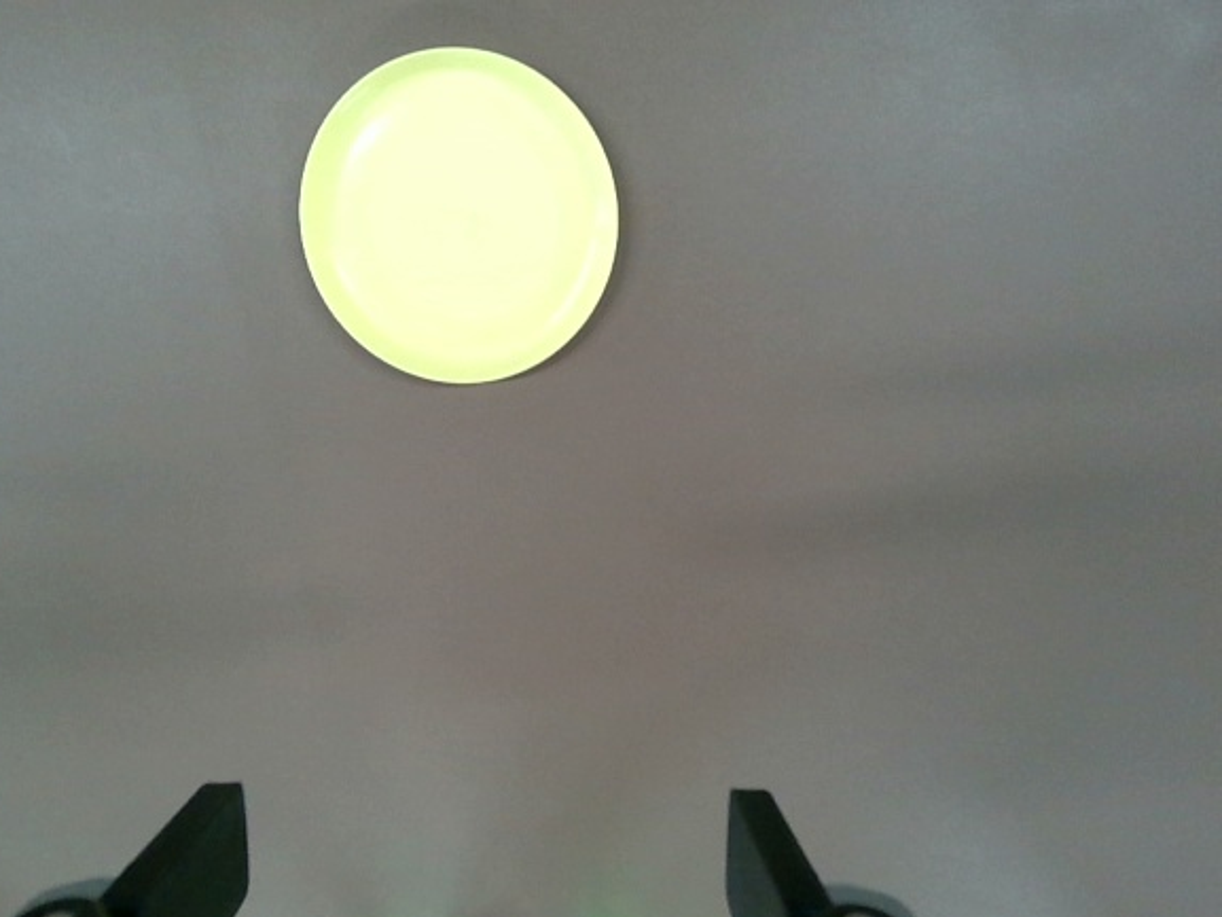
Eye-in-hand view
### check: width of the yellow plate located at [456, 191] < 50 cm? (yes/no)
yes

